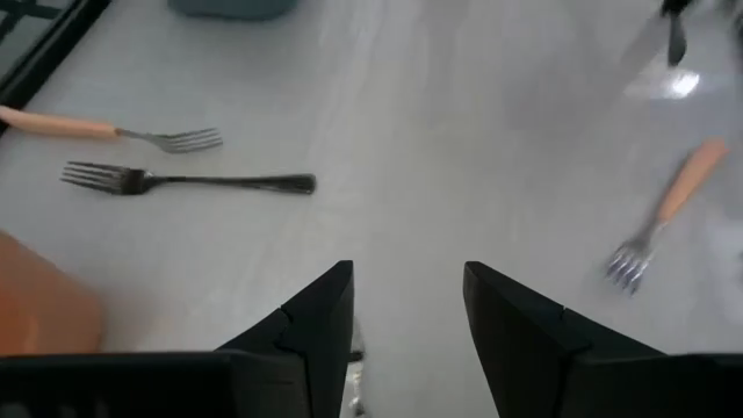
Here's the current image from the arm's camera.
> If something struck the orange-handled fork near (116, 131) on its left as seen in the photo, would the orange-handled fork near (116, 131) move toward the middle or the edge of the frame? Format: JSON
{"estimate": "the middle"}
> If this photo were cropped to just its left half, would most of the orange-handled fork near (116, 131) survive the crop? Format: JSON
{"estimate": "yes"}
